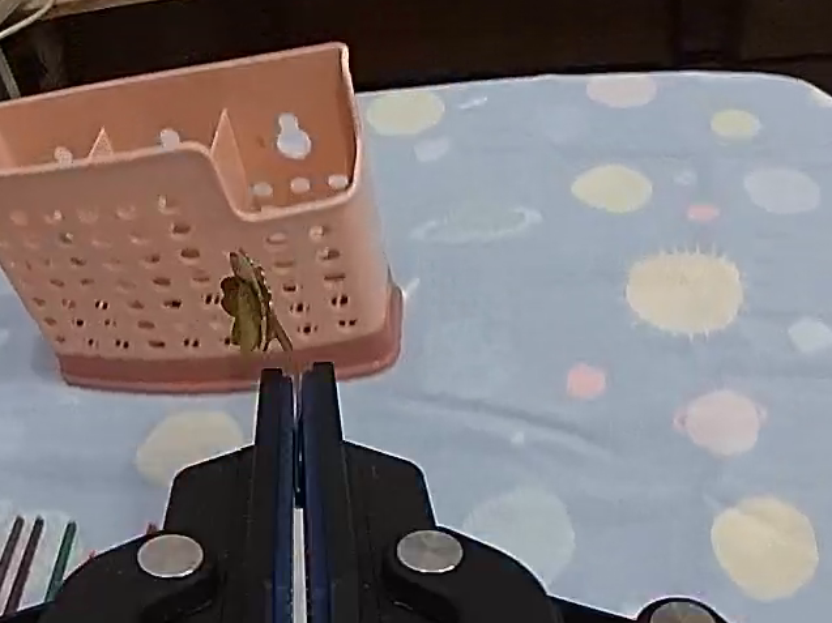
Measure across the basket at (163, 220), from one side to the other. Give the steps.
Physical size ≈ 16.1 cm
Edges: (144, 74), (200, 392)
Apparent size = √((200 - 144)² + (392 - 74)²) = 323 px
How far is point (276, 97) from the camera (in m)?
0.368
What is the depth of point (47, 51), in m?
0.962
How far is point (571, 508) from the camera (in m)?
0.304
